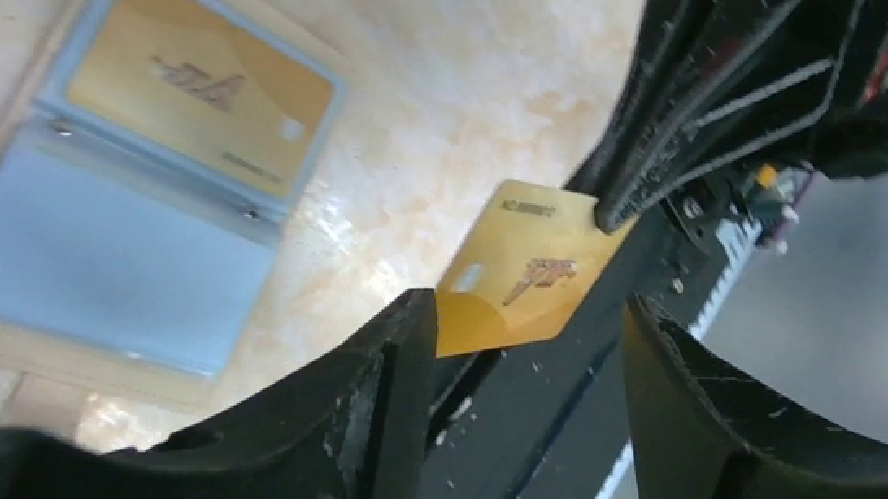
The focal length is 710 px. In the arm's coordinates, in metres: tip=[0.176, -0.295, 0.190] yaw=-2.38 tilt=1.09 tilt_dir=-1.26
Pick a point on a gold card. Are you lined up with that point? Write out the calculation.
Gold card: pixel (534, 254)
Spot straight below the gripper: (249, 287)
Offset right in the image ≈ 0.028 m
Offset up in the image ≈ 0.013 m
Image right, in the arm's axes = (cos(yaw), sin(yaw)) = (cos(-2.38), sin(-2.38)) = (-0.724, -0.690)
Image up, in the arm's axes = (-sin(yaw), cos(yaw)) = (0.690, -0.724)
Move = offset right · image right + offset up · image up = 0.028 · (-0.724, -0.690) + 0.013 · (0.690, -0.724) = (-0.011, -0.029) m
Goal = tip + move = (0.176, -0.295) + (-0.011, -0.029) = (0.165, -0.324) m
Length of the move = √((-0.011)² + (-0.029)²) = 0.031 m
Lined up (within 0.02 m)? 0.031 ≥ 0.02, so no
